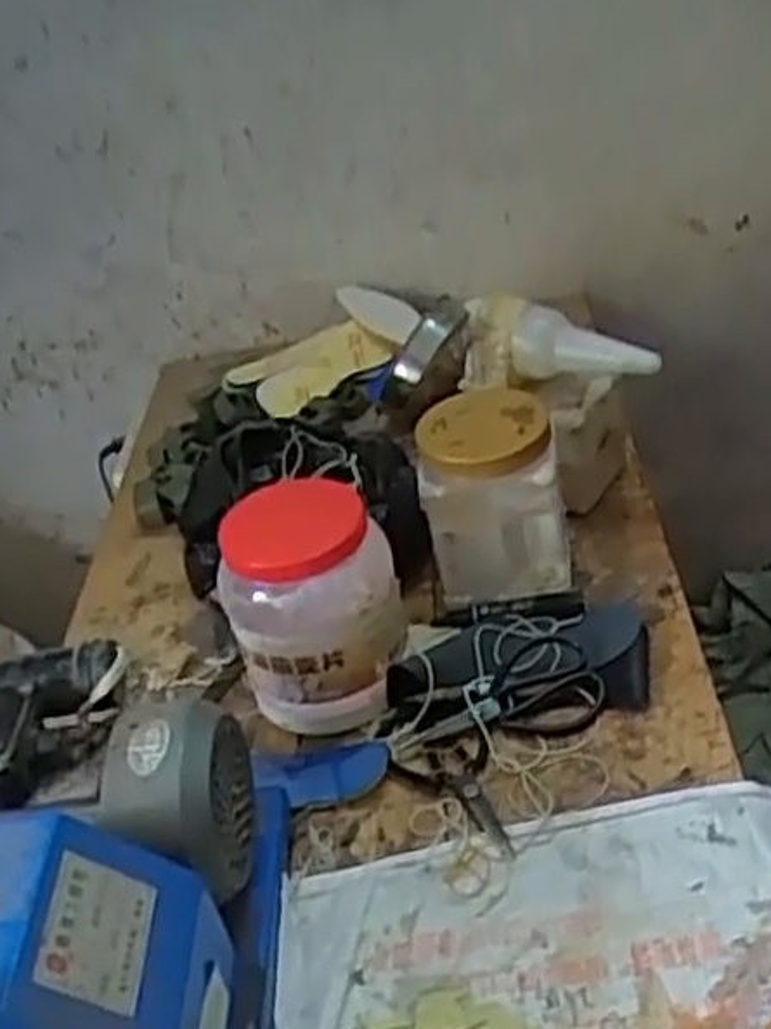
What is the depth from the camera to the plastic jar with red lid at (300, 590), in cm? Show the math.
Edges: (312, 477), (312, 736)
Real size parallel to the image plane: about 21.3 cm
Size in pixels = 736 - 477 = 259 px
Focal length: about 1130 px
Depth = focal length * real size / size in pixels = 1130 * 21.3 / 259 = 92.9 cm
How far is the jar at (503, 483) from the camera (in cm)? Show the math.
Edges: (474, 389), (509, 600)
Real size parallel to the image plane: about 19.7 cm
Size in pixels = sqrt((509 - 474)^2 + (600 - 389)^2) = 214 px
Depth = focal length * real size / size in pixels = 1130 * 19.7 / 214 = 104.0 cm
